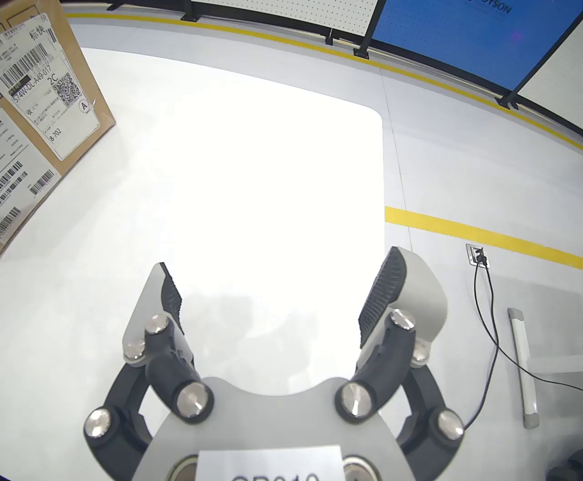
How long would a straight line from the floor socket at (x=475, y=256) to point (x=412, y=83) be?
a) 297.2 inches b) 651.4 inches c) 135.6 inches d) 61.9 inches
d)

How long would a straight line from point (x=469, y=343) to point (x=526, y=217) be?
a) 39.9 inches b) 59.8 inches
a)

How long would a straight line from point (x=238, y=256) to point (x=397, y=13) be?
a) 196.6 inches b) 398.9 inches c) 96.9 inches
c)

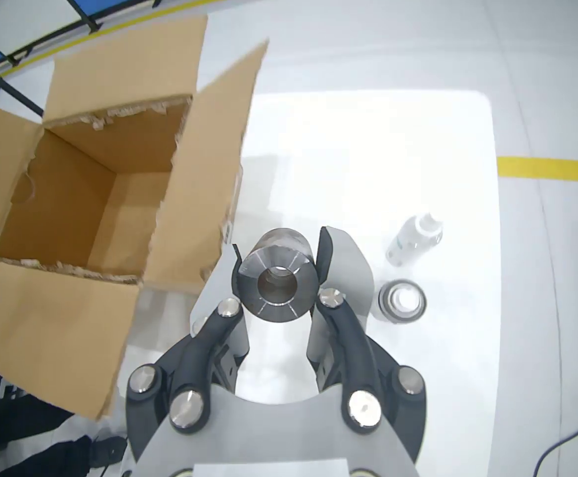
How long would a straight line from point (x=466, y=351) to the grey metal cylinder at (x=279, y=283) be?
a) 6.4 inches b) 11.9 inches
b)

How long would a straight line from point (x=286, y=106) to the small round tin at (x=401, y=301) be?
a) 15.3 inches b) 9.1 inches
a)

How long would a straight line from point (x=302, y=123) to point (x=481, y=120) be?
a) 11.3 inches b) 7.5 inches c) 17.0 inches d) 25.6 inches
a)

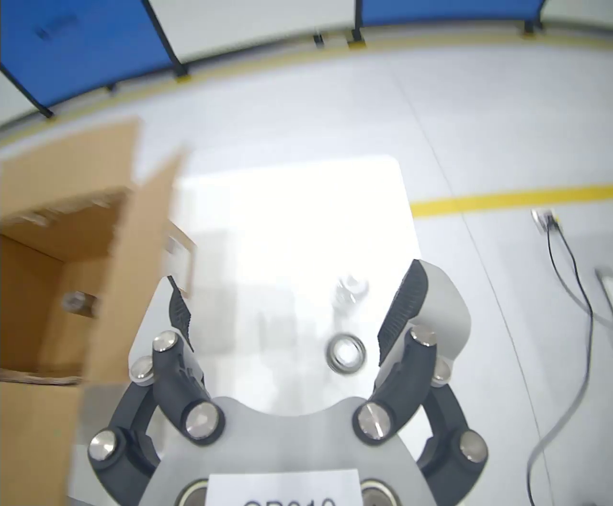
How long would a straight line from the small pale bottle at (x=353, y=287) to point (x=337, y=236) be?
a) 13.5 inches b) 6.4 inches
b)

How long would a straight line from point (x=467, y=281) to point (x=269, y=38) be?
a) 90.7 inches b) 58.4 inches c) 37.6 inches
a)

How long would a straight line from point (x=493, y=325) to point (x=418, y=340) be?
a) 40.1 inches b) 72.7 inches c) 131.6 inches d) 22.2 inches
a)

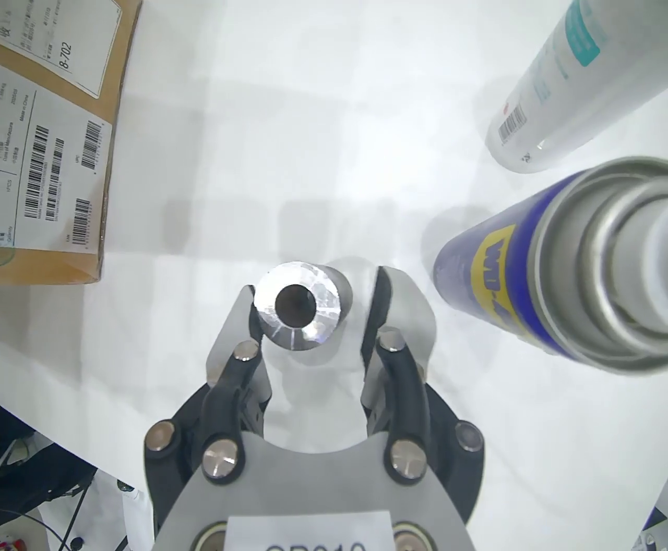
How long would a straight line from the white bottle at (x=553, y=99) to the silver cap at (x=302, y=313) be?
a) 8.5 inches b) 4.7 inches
b)

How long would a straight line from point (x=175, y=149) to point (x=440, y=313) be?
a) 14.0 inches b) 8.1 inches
b)

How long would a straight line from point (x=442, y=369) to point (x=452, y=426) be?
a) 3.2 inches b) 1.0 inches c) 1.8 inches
a)

